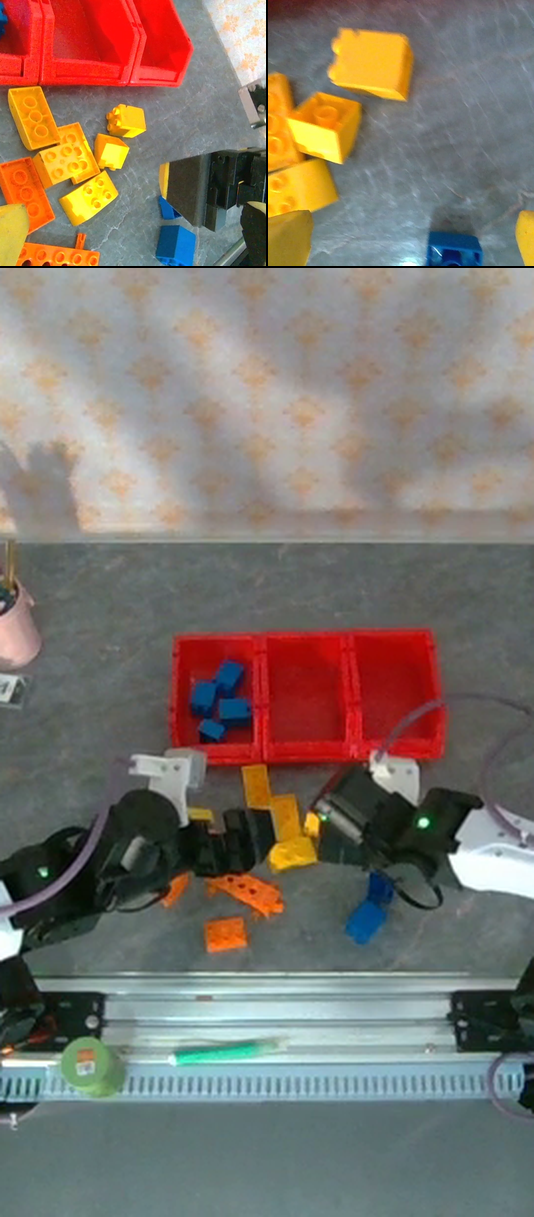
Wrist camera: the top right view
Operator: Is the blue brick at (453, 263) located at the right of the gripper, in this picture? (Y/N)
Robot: Y.
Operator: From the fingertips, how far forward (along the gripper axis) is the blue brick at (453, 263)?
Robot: Roughly 1.6 cm ahead of the tips.
